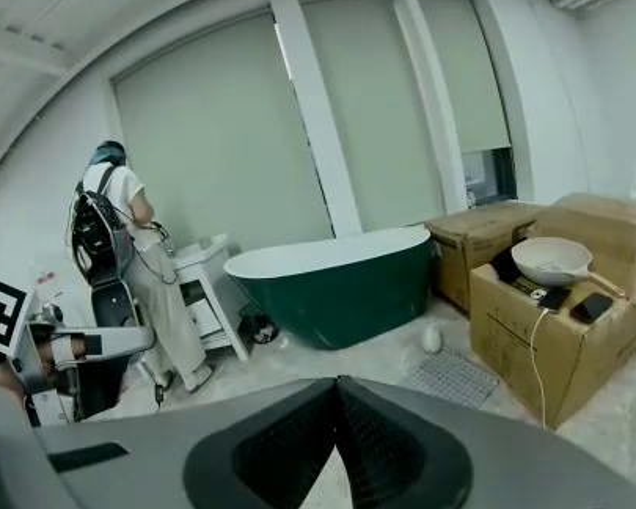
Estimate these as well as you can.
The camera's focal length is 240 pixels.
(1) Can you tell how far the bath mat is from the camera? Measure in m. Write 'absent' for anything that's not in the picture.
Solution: 0.9 m
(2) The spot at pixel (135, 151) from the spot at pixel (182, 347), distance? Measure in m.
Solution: 1.7 m
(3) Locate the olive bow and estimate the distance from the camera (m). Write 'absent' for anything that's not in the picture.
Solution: absent
